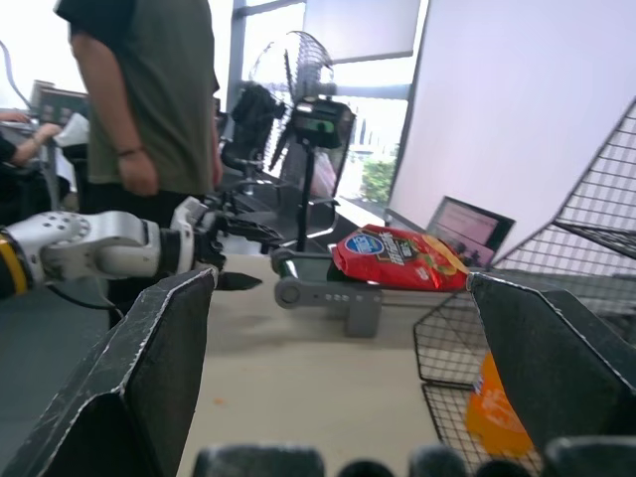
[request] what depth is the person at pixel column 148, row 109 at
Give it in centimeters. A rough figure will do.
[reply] 90 cm
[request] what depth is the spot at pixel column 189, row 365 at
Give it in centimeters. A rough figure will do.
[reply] 8 cm
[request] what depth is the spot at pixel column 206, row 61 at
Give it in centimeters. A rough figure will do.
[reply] 95 cm
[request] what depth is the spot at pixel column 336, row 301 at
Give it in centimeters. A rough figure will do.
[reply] 49 cm
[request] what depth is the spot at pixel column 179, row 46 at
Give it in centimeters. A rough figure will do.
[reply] 91 cm
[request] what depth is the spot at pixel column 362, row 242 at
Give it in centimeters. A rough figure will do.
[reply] 54 cm
